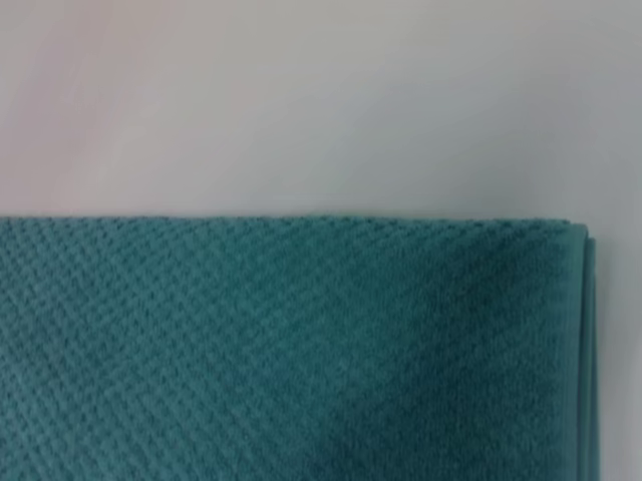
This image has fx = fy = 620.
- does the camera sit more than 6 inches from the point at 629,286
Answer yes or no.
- Yes.
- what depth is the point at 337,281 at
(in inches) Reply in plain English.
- The distance from the camera to the point at 337,281 is 11.0 inches.
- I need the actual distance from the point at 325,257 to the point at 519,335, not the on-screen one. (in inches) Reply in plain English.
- The point at 325,257 and the point at 519,335 are 3.5 inches apart.
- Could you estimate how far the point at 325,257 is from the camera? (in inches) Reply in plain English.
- The camera sees the point at 325,257 at a depth of 11.2 inches.
